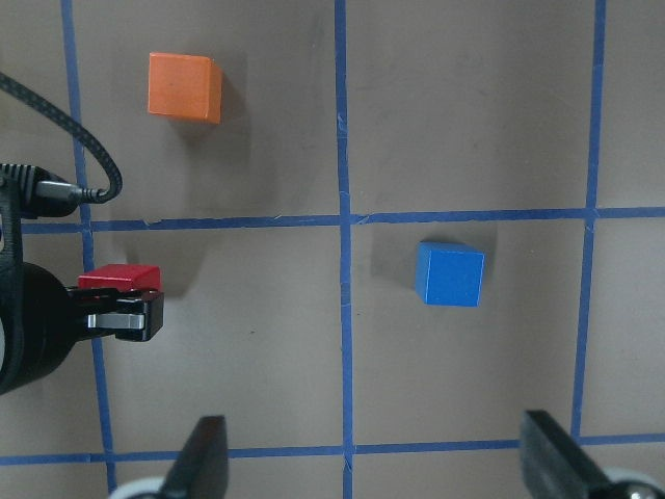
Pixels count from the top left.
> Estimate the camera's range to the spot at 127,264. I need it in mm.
445 mm
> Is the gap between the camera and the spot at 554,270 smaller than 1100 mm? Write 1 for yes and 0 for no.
1
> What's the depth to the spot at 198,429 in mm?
136 mm
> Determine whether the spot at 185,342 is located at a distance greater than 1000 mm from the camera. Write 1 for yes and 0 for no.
0
